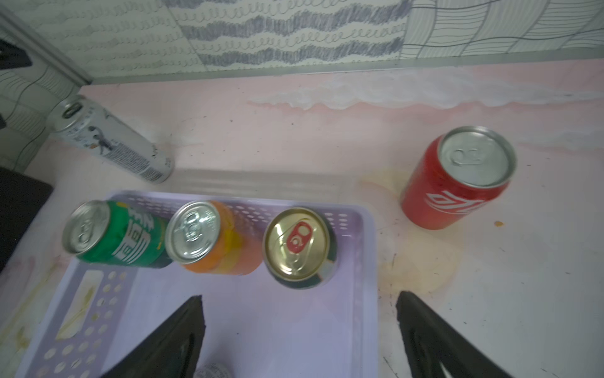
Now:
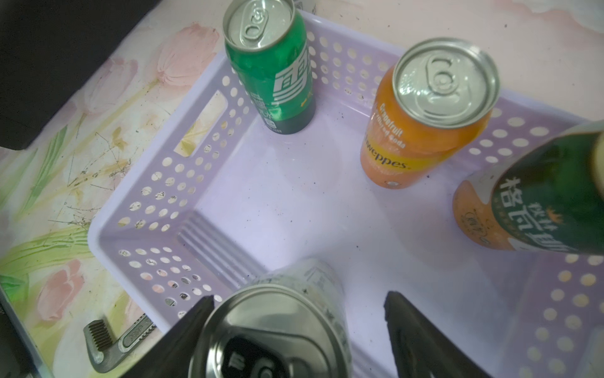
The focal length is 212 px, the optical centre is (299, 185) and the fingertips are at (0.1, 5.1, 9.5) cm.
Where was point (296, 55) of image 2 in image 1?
[123, 233]
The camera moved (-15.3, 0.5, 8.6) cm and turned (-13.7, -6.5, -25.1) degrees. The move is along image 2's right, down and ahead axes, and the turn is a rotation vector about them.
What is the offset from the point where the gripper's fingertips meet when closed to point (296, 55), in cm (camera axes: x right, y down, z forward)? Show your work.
In image 1: (123, 233)
Lens distortion: small
With the camera's turn undone = (123, 233) rotated by (13.7, 6.5, 25.1) degrees = (165, 113)
Shift in x = 165 - 296 = -131 px
Pixels from centre = 165 - 299 = -134 px
Depth = (focal length · move right - pixels from centre · move ahead) / shift = (212 · (-15.3) - (-134) · 8.6) / (-131) = (-3243.6 - (-1152.4)) / (-131) = -2091.2 / (-131) = 16.0 cm
Right of the camera ≈ -0.2 cm
Down from the camera ≈ -9.1 cm
From the fingertips = (right, down, depth) - fingertips = (-0.2, -9.1, 16.0) - (0.1, 5.1, 9.5) = (-0.3, -14.2, 6.5) cm
Between the fingers? no
